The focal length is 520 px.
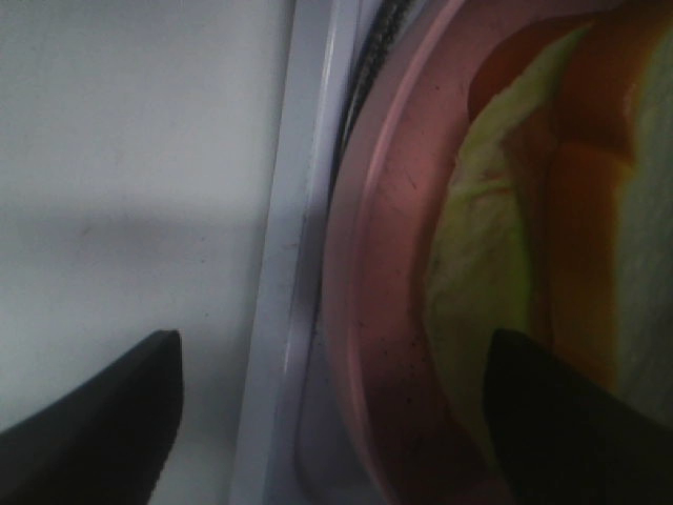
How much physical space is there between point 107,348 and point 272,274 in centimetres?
6.3

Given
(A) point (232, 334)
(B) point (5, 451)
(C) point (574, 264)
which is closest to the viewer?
(B) point (5, 451)

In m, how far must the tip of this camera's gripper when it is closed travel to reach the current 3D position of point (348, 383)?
0.004

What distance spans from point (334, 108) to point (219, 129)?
0.173 feet

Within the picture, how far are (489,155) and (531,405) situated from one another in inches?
3.04

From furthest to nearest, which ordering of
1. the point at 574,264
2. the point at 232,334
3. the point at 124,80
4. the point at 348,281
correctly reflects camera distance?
the point at 232,334 > the point at 124,80 > the point at 574,264 > the point at 348,281

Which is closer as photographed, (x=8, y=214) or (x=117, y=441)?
(x=117, y=441)

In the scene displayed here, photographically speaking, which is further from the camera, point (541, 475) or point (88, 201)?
point (88, 201)

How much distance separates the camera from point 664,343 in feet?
0.49

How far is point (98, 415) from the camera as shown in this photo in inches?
3.19

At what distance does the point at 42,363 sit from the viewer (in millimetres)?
172

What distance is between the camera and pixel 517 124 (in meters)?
0.15

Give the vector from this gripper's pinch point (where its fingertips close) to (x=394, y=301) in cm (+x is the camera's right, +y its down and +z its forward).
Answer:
(1.7, -1.1, 3.5)

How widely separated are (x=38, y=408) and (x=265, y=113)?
0.12 metres

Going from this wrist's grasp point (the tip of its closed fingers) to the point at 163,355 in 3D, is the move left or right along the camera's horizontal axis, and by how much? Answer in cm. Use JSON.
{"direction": "left", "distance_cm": 3.5}

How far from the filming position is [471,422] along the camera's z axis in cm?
16.2

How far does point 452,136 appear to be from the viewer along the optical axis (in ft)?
0.53

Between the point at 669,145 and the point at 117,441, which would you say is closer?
the point at 117,441

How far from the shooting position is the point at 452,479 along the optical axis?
169 millimetres

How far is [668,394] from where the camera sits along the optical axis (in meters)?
0.15

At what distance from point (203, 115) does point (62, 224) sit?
0.188 feet

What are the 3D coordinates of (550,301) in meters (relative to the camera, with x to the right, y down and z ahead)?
(0.063, 0.020, 0.155)

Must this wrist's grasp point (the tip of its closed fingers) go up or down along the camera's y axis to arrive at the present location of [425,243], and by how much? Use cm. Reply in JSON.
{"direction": "up", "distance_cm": 2.8}

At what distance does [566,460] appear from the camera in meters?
0.09

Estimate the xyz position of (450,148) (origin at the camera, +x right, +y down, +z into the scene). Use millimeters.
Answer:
(35, -26, 163)

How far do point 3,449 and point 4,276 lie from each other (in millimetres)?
109

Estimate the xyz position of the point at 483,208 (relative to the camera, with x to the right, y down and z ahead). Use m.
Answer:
(0.043, -0.007, 0.154)
